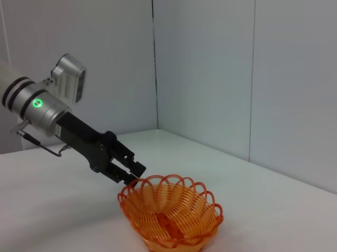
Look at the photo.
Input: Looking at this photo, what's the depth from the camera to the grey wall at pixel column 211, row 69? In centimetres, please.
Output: Somewhere near 76.8 cm.
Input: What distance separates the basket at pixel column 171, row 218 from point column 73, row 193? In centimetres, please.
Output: I'd say 20.5 cm.
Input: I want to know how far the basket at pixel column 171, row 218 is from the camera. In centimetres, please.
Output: Looks like 44.8 cm.
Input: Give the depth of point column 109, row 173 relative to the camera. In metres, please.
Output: Around 0.470 m.
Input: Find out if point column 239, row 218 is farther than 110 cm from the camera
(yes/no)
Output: No.
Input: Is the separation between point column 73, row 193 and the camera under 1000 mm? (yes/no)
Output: Yes.
